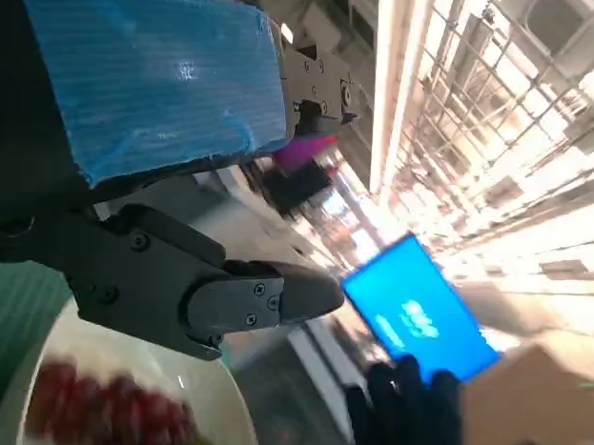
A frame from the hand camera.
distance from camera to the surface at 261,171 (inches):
83
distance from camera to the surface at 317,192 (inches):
82
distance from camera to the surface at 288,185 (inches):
82
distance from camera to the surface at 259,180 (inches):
82
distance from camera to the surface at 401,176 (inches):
227
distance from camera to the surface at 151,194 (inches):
66
